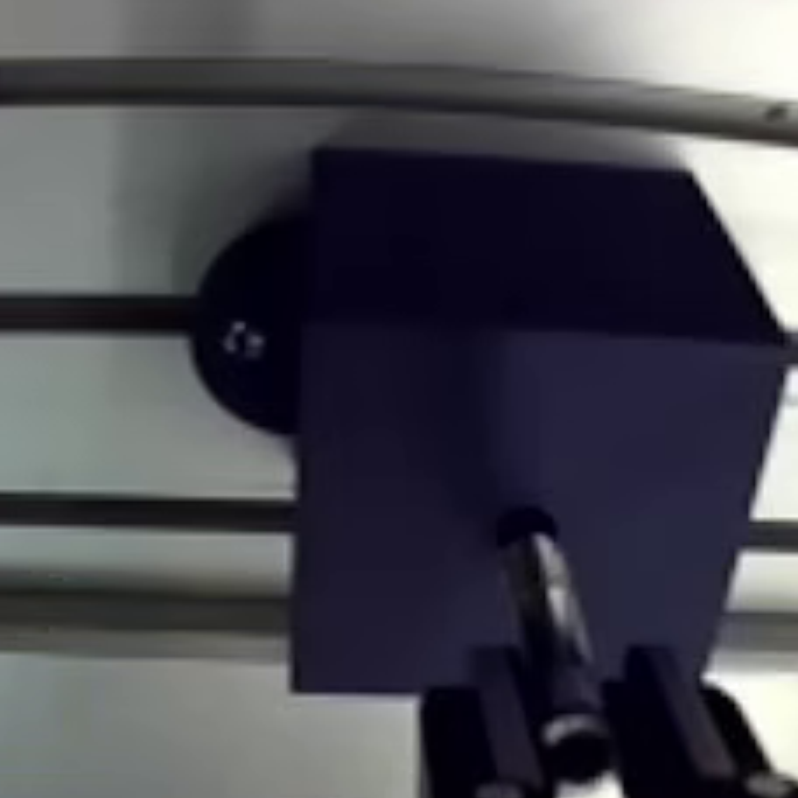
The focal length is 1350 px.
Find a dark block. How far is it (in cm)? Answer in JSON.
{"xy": [544, 337], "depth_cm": 19.3}
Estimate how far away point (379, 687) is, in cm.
23.3
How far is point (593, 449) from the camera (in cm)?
20.5
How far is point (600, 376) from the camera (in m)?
0.197
